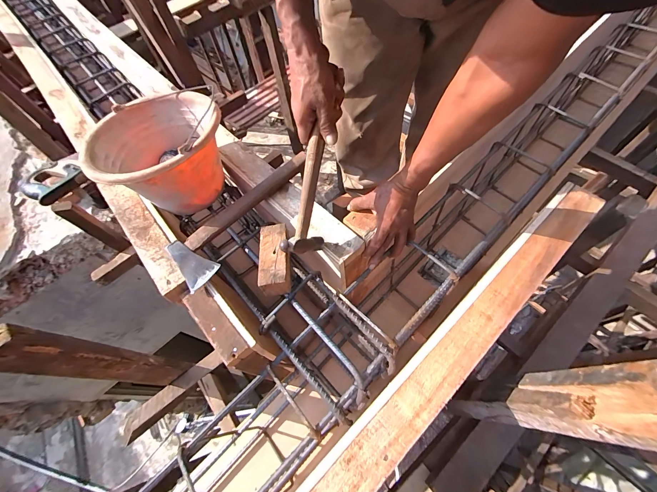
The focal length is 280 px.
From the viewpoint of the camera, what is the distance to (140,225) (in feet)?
1.83

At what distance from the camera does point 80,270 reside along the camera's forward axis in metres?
1.25

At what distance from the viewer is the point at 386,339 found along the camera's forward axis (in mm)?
483

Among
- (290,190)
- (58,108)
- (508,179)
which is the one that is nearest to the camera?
(290,190)

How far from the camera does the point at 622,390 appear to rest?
28.5 centimetres

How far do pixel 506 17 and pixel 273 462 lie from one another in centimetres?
89.8

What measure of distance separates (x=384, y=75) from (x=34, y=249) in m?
1.45

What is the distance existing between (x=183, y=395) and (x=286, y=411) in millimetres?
315

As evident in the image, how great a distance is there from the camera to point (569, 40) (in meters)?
0.24

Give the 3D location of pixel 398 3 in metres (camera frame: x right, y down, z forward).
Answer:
(0.098, -0.340, 0.392)

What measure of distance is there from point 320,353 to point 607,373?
609 millimetres

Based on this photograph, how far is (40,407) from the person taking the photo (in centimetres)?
150.4

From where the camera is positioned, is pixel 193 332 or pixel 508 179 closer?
pixel 508 179

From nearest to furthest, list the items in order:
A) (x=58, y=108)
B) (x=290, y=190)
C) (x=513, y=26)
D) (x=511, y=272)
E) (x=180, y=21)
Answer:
(x=513, y=26) → (x=511, y=272) → (x=290, y=190) → (x=58, y=108) → (x=180, y=21)

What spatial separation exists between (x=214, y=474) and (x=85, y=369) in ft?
1.28

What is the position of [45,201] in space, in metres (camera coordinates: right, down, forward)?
(-0.603, -0.095, 0.599)

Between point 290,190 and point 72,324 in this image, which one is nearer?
point 290,190

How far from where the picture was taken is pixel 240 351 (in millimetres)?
444

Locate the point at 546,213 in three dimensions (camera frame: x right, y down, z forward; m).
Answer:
(0.415, -0.063, 0.536)

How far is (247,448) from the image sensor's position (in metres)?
0.71

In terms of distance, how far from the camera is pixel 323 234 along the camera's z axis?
0.53 m

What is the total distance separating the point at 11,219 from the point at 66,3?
35.98 inches

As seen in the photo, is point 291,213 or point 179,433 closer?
point 291,213
